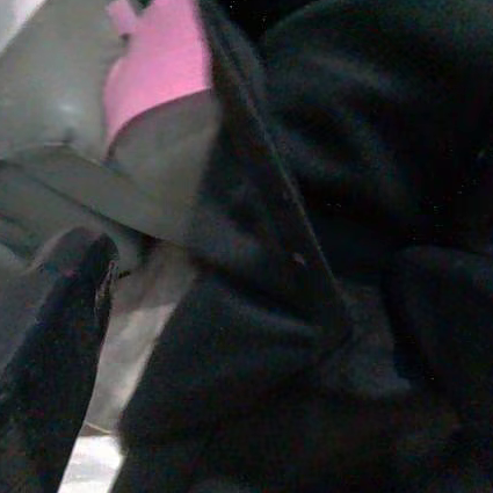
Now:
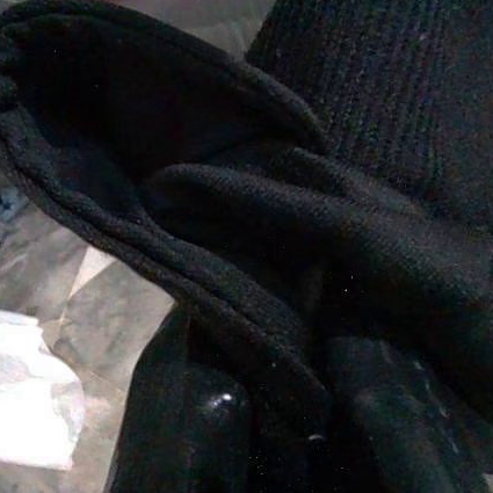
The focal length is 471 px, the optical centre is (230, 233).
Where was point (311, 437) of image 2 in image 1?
out of view
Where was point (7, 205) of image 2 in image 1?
hidden
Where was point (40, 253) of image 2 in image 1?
[113, 355]
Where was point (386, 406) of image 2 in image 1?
on the gripper
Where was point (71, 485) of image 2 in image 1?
out of view
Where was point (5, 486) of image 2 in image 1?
out of view
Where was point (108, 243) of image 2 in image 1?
on the gripper
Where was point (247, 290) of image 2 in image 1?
on the gripper
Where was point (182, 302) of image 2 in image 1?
on the gripper
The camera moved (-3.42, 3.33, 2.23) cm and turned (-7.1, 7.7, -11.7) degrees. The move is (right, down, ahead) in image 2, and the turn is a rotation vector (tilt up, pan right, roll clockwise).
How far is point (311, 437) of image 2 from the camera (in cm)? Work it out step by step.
Same point in image 1: out of view, so can't triangulate
Estimated depth ≈ 6.4 cm
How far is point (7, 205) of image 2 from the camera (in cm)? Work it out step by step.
Same point in image 1: hidden, so can't triangulate
Estimated depth ≈ 120.5 cm
